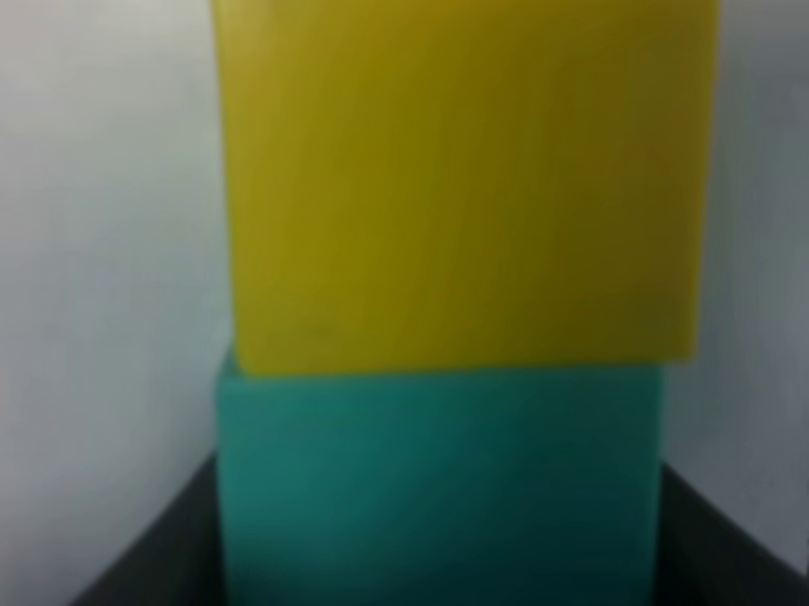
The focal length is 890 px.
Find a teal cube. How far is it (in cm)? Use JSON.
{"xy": [435, 480], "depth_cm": 8.8}
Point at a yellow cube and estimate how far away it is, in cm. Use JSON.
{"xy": [465, 131], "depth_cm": 7.8}
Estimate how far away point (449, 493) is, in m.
0.088
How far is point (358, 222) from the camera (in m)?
0.080
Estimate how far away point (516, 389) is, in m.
0.085
